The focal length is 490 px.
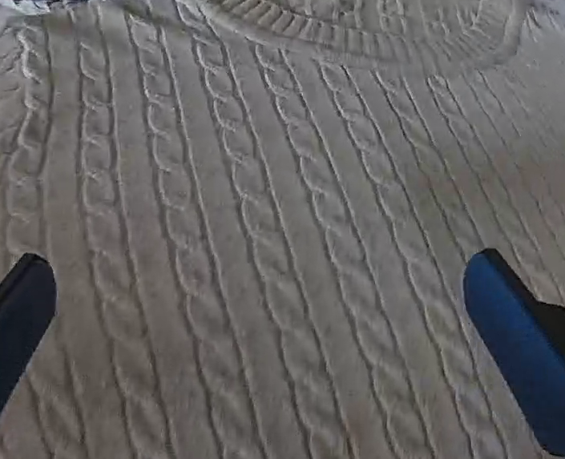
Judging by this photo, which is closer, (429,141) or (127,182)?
(127,182)

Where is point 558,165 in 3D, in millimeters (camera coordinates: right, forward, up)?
(150, 237, 28)

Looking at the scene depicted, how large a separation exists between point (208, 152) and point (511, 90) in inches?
7.24

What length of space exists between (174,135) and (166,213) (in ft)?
0.124

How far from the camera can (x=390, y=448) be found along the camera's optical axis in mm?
156

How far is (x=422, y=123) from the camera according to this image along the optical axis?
23.4 cm

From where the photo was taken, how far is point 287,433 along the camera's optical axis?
153mm

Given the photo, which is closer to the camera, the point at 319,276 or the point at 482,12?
the point at 319,276

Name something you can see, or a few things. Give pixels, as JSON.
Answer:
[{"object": "cream cable-knit sweater", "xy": [264, 207]}]

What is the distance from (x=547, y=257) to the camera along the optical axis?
206mm

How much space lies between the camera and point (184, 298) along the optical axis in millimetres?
170

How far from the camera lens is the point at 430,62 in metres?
0.256

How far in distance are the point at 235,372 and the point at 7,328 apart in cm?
8.6

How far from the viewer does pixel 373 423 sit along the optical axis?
15.9cm

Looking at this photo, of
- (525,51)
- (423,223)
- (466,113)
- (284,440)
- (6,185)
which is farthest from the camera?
(525,51)

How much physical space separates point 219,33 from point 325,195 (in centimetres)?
10.8

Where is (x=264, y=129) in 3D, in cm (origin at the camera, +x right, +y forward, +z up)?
(-0.8, 21.3, 4.4)

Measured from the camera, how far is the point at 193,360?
0.159 m
